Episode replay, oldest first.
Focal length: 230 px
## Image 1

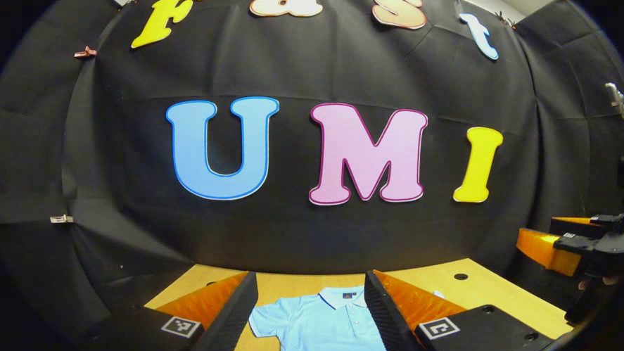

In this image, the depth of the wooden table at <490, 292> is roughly 0.45 m.
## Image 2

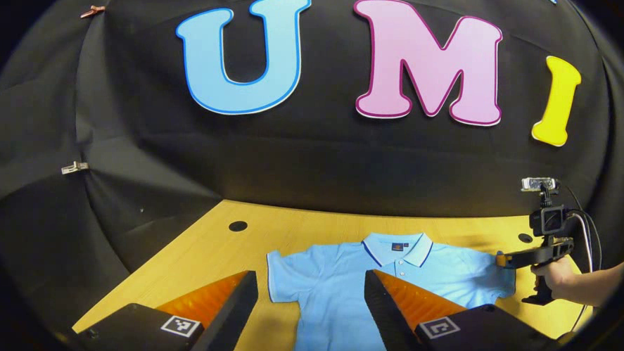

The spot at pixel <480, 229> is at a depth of 0.48 m.
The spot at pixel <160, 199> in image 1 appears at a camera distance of 0.60 m.
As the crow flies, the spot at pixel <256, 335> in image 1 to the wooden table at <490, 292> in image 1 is 0.69 m.
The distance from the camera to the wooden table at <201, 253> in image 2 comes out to 0.46 m.
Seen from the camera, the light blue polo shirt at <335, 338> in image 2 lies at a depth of 0.26 m.
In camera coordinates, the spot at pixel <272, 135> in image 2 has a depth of 0.51 m.
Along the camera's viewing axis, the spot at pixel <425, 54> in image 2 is 0.35 m out.
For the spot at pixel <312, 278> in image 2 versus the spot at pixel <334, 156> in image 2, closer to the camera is the spot at pixel <312, 278> in image 2.
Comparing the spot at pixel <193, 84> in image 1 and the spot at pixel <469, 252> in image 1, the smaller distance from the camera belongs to the spot at pixel <193, 84> in image 1.
